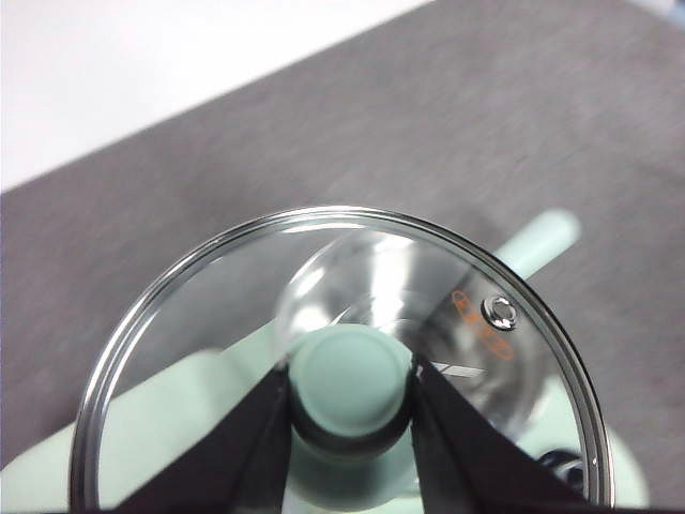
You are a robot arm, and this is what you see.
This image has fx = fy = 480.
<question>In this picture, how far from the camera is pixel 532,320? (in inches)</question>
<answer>6.6 inches</answer>
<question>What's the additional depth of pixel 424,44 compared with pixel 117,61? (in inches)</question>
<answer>5.9 inches</answer>
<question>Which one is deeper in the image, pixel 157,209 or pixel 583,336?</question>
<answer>Pixel 157,209</answer>
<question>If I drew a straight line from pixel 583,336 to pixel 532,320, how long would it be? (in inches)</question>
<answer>12.0 inches</answer>
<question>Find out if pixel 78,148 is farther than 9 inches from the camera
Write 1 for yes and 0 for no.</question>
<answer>1</answer>
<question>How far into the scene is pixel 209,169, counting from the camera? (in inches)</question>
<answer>20.6 inches</answer>
